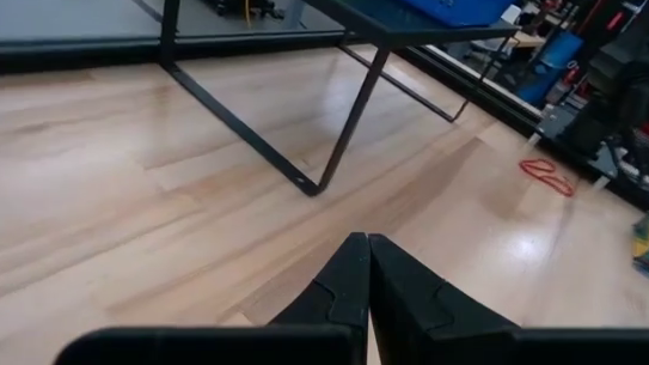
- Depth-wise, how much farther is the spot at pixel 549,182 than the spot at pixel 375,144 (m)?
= 0.078
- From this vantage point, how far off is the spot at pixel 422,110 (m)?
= 0.522
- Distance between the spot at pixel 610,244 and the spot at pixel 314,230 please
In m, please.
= 0.353
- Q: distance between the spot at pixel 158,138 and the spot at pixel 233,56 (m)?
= 0.190
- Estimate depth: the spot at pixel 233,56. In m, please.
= 0.448
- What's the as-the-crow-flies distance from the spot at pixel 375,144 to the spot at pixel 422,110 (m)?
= 0.152
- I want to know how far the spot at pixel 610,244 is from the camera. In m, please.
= 0.416
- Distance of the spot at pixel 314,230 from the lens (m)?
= 0.277
